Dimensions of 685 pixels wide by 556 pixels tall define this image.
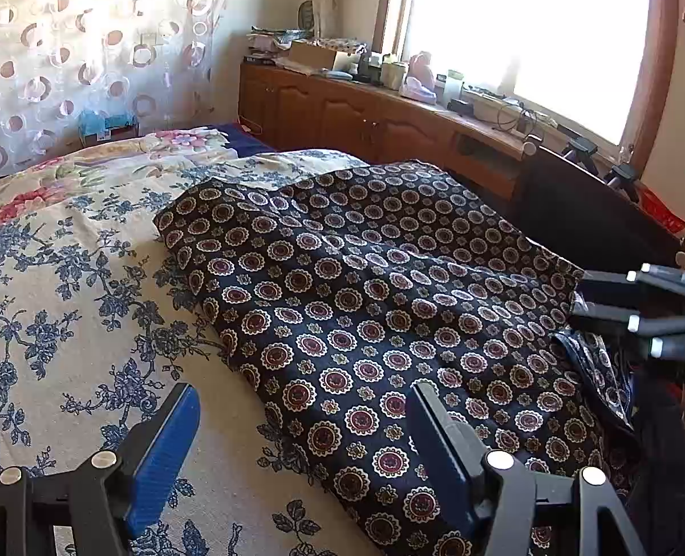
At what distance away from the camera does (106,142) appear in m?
1.383

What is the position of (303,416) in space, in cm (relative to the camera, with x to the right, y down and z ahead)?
(-1.6, 6.1, 14.7)

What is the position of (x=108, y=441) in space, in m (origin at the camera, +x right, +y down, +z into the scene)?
(-0.107, 0.075, 0.124)

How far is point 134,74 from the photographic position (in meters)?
1.453

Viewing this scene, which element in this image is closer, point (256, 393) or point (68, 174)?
point (256, 393)

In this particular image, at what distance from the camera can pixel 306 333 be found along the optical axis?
183 mm

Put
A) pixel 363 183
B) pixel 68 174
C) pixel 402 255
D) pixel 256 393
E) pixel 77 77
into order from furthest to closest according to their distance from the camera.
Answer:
pixel 77 77 → pixel 68 174 → pixel 363 183 → pixel 402 255 → pixel 256 393

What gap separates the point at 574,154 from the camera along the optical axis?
1.062 metres

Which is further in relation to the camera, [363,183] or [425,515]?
[363,183]

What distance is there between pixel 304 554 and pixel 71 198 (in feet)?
1.183

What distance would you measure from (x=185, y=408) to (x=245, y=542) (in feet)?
0.230

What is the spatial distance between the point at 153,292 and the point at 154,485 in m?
0.166

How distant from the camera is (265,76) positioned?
1.790 metres

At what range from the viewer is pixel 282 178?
0.369 meters

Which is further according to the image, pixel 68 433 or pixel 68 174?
pixel 68 174

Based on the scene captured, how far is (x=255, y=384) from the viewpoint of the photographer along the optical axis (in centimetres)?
16.4

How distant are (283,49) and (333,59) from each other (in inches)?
14.53

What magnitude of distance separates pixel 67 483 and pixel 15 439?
4.45 inches

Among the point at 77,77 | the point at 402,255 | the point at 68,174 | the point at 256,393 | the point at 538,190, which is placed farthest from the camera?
the point at 77,77

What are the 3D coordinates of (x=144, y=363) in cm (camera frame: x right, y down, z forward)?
(-10.5, 4.5, 16.4)

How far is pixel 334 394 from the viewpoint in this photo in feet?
0.511

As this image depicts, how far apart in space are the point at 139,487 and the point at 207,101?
2.266 meters

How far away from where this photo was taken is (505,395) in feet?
0.579
